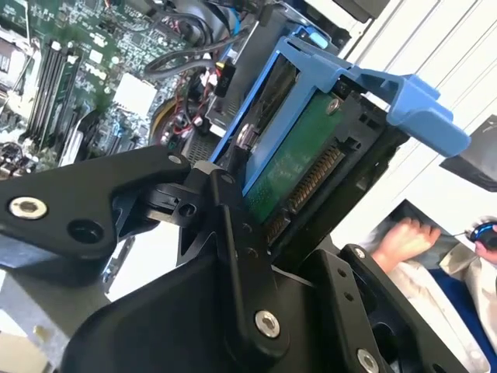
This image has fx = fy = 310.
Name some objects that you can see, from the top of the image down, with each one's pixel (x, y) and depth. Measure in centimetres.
green computer motherboard: [85, 57], 38.3 cm
dark gray box: [477, 165], 49.4 cm

